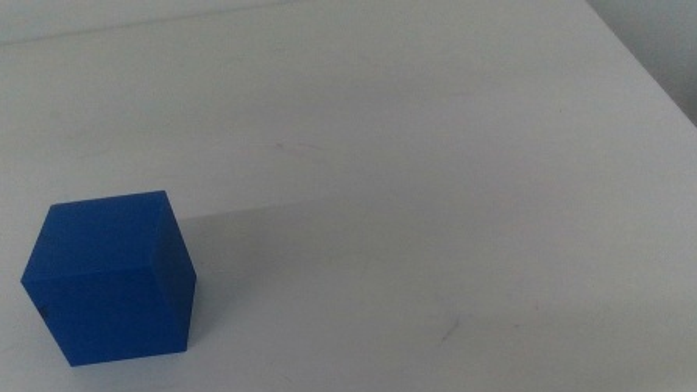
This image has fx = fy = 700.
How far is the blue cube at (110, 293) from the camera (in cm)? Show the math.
Physical span ≈ 6.8 cm
Edges: (97, 200), (119, 358)
Span in the image = √((119 − 97)² + (358 − 200)²) = 160 px
Depth = focal length × physical span ÷ span in the image = 700 × 6.8 ÷ 160 = 29.8 cm
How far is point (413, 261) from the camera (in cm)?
33.7
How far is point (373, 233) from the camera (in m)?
0.355
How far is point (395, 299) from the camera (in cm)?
31.9
